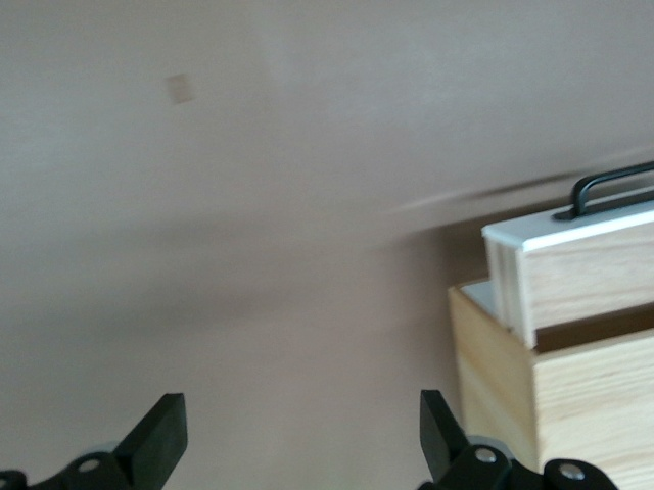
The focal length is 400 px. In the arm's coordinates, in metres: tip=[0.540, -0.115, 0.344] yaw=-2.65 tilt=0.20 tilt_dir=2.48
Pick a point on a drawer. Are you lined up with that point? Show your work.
Drawer: at (572, 260)
Spot straight below the gripper: (299, 226)
Offset right in the picture ≈ 0.273 m
Offset up in the picture ≈ -0.017 m
Picture right, in the arm's axes = (cos(yaw), sin(yaw)) = (cos(-2.65), sin(-2.65)) = (-0.882, -0.472)
Picture up, in the arm's axes = (-sin(yaw), cos(yaw)) = (0.472, -0.882)
Move = offset right * picture right + offset up * picture up = 0.273 * (-0.882, -0.472) + (-0.017) * (0.472, -0.882) = (-0.249, -0.114) m
Goal = tip + move = (0.540, -0.115) + (-0.249, -0.114) = (0.291, -0.229) m
Length of the move = sqrt((-0.249)^2 + (-0.114)^2) = 0.274 m
Lined up (within 0.02 m)? 0.274 >= 0.02, so no
